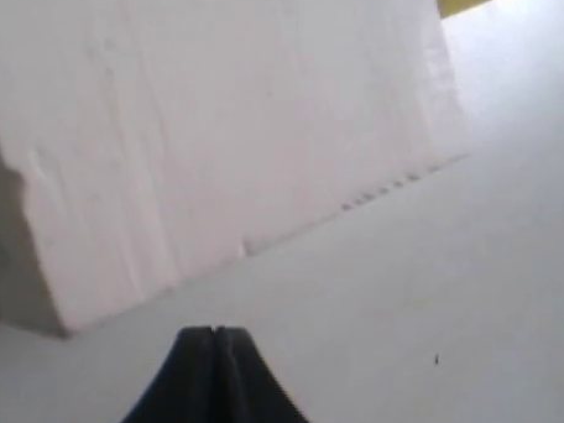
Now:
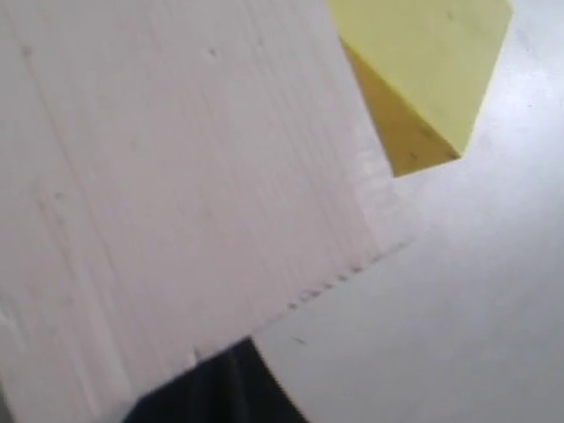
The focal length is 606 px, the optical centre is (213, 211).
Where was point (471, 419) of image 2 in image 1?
[468, 286]
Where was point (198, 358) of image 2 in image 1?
moved
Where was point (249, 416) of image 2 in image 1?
on the gripper
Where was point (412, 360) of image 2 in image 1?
[415, 229]
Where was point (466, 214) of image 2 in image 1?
[469, 85]
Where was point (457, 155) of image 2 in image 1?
out of view
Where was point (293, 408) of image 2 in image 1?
on the gripper
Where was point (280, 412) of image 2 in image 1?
on the gripper
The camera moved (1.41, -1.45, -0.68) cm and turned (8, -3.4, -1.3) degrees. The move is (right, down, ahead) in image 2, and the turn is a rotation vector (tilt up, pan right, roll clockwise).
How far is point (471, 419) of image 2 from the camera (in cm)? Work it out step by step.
Same point in image 1: (468, 286)
Lens distortion: small
With the camera's turn undone = (468, 286) rotated by (-8, 3.4, 1.3) degrees = (517, 384)
Disparity in x = 517 - 471 = 46 px
Pixels from centre = 517 - 213 = 304 px
Depth = (focal length * move right - pixels from centre * move ahead) / disparity = (606 * 1.41 - 304 * (-0.68)) / 46 = (854.46 - (-206.72)) / 46 = 1061.18 / 46 = 23.1 cm
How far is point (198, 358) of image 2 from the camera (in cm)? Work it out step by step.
Same point in image 1: it moved, so can't triangulate
Estimated depth: about 8.5 cm
